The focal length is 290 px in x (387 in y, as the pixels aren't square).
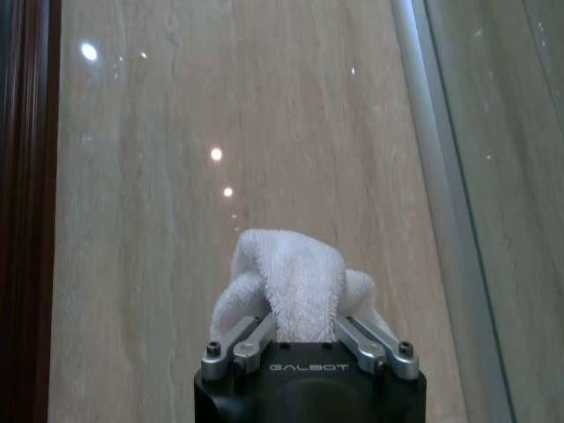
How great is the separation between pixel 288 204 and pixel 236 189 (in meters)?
0.064

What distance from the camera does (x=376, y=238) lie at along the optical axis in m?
0.349

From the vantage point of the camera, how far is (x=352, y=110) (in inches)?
14.92

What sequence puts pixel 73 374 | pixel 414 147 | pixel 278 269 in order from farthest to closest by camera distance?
pixel 414 147
pixel 73 374
pixel 278 269

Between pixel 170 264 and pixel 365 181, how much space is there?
0.245m

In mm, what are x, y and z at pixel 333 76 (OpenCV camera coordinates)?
(66, -140, 387)

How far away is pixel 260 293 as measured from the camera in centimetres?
19.4

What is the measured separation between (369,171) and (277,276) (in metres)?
0.220

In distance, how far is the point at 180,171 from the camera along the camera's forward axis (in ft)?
1.110

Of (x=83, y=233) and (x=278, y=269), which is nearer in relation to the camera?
(x=278, y=269)

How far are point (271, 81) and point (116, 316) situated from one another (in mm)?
277

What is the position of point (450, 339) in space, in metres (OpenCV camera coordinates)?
(0.194, 0.110, 0.331)

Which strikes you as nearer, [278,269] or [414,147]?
[278,269]

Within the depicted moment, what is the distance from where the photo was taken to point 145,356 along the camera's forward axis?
297 millimetres

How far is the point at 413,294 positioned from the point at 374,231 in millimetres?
73

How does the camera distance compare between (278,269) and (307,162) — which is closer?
(278,269)

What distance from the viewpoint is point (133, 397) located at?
11.38 inches

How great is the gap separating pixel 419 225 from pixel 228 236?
23.5 centimetres

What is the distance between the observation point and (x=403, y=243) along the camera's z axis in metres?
0.350

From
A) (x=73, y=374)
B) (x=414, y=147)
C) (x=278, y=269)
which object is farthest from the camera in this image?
(x=414, y=147)

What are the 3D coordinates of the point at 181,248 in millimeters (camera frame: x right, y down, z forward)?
(-116, 29, 322)

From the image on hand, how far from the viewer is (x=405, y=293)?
0.338 metres

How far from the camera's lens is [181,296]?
0.313 m
